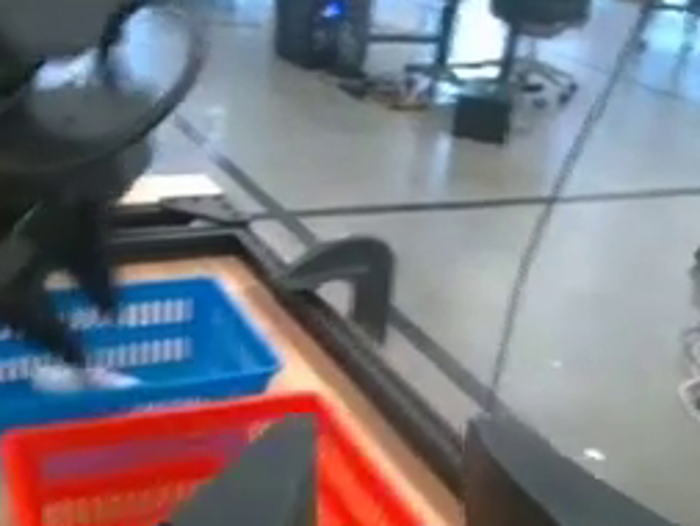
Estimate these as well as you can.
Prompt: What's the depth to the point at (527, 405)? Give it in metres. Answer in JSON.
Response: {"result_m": 2.238}

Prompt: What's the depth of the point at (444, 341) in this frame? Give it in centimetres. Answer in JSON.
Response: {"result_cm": 246.1}

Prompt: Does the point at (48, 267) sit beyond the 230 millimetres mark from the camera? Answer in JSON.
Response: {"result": true}

